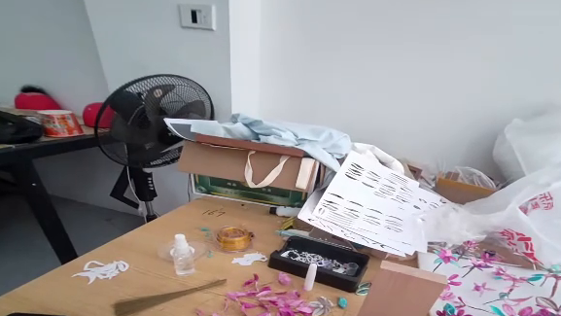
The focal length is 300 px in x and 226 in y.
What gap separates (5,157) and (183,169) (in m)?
0.744

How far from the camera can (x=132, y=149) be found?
3.931ft

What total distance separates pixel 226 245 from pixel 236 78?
0.803 metres

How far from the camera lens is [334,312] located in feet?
1.242

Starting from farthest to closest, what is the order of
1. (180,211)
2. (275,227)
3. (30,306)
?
(180,211) > (275,227) > (30,306)

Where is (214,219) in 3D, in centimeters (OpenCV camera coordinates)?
(-15.0, 18.1, 67.7)

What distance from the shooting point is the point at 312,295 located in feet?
1.381

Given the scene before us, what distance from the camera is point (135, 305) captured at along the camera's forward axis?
15.49 inches

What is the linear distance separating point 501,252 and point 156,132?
1.013 m

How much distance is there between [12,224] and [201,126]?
1674 mm

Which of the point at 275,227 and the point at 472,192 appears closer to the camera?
the point at 275,227

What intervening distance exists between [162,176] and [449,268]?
3.583 feet

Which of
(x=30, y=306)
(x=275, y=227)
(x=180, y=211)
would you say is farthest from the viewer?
(x=180, y=211)

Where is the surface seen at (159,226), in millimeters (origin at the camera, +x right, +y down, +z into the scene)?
(-252, 189, 628)

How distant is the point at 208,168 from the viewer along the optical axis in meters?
0.759

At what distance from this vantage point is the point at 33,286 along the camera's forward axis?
43.3cm

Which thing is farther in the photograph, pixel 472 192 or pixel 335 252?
pixel 472 192

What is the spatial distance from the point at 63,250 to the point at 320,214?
1.234 metres

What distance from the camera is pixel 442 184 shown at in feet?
2.548

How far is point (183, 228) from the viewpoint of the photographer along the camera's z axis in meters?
0.625

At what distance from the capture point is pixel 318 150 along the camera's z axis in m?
0.684

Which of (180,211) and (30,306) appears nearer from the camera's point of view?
(30,306)

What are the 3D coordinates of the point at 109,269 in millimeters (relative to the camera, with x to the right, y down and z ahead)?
(-284, 241, 477)
